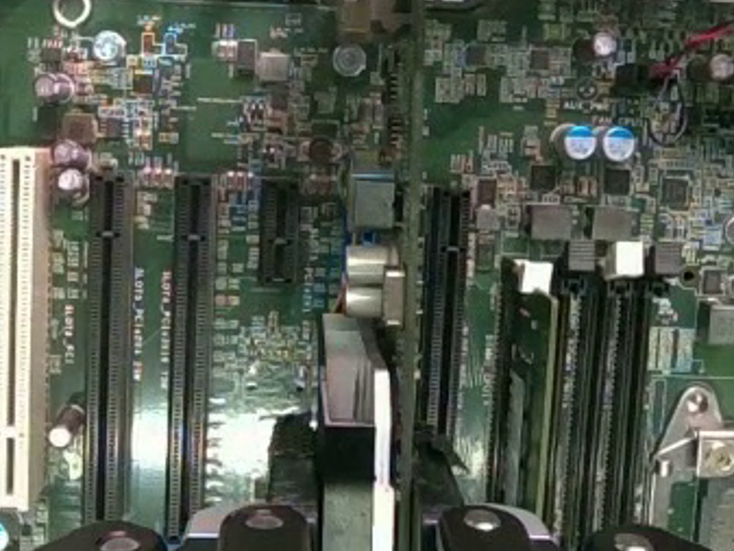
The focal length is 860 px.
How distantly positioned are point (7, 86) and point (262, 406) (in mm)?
101

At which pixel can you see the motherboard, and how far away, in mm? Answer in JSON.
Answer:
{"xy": [208, 92], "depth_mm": 204}

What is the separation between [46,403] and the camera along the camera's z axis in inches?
8.29

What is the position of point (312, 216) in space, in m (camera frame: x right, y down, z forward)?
(-0.014, -0.015, 0.211)

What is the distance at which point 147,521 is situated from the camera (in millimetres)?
220

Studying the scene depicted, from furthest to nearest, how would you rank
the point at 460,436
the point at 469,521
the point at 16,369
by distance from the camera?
the point at 460,436 > the point at 16,369 > the point at 469,521

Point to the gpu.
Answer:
(353, 438)

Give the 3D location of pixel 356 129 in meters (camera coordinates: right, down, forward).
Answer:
(-0.003, -0.036, 0.209)

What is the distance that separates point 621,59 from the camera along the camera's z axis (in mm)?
211

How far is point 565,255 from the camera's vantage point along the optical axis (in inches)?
8.00

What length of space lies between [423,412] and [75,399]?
0.285 ft

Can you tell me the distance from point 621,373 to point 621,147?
5.7cm

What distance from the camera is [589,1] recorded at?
0.678 ft

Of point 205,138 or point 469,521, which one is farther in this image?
point 205,138

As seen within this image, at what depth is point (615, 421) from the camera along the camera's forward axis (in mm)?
225

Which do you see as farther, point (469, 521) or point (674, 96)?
point (674, 96)

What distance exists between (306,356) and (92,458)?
0.194ft

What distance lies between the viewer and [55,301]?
0.685 ft

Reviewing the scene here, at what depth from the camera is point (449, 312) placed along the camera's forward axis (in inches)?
8.48
